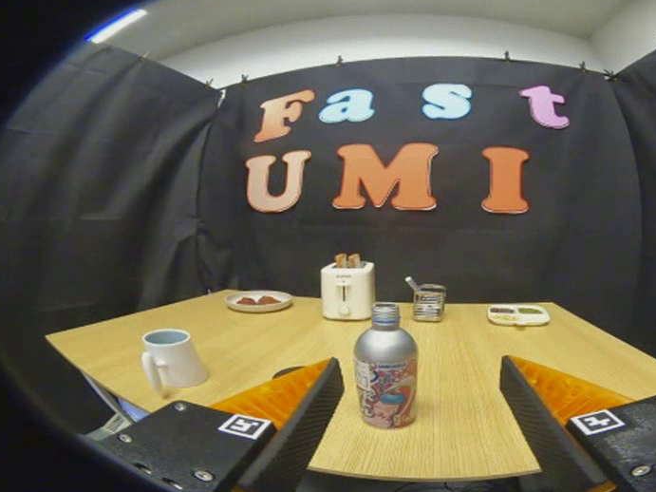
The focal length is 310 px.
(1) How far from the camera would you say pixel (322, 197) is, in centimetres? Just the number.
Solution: 112.0
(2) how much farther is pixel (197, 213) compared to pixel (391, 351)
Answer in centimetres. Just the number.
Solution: 97.8
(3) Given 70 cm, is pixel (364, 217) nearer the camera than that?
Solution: no
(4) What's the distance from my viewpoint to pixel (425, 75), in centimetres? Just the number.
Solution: 97.2
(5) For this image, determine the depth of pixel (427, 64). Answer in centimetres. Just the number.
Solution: 96.8
